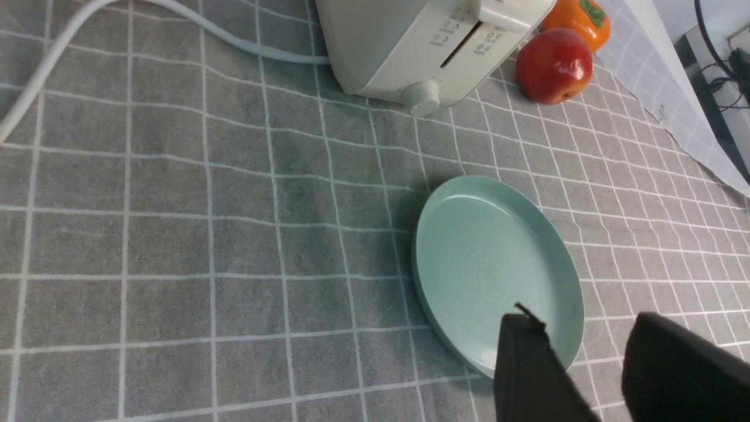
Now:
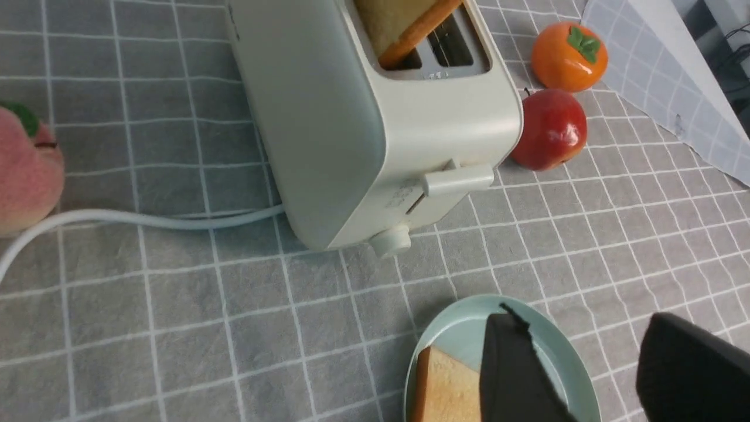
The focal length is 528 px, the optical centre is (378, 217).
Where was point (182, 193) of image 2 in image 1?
[240, 17]
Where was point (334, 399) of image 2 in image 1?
[355, 220]
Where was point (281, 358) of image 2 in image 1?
[313, 172]
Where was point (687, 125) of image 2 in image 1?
[669, 115]
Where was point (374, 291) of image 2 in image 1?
[397, 150]
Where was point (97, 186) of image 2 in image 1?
out of view
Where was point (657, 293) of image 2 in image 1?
[635, 232]
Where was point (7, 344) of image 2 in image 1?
[79, 80]
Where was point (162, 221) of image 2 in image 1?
[221, 32]
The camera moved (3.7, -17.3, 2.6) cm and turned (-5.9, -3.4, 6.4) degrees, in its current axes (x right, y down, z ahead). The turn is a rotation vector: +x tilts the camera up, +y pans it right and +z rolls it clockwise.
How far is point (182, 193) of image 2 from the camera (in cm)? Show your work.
Same point in image 1: (240, 17)
Lens distortion: small
Without the rotation = (240, 17) rotated by (5.9, 3.4, -6.4) degrees = (243, -28)
Disparity in y = -28 - 193 = -221 px
Pixels from centre = -28 - 217 = -245 px
Depth = (focal length * move down - pixels from centre * move ahead) / disparity = (528 * (-17.3) - (-245) * 2.6) / (-221) = (-9134.4 - (-637)) / (-221) = -8497.4 / (-221) = 38.4 cm
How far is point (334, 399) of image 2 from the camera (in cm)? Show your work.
Same point in image 1: (355, 220)
Lens distortion: small
Without the rotation = (355, 220) rotated by (5.9, 3.4, -6.4) degrees = (384, 166)
Disparity in y = 166 - 399 = -233 px
Pixels from centre = 166 - 217 = -51 px
Depth = (focal length * move down - pixels from centre * move ahead) / disparity = (528 * (-17.3) - (-51) * 2.6) / (-233) = (-9134.4 - (-132.6)) / (-233) = -9001.8 / (-233) = 38.6 cm
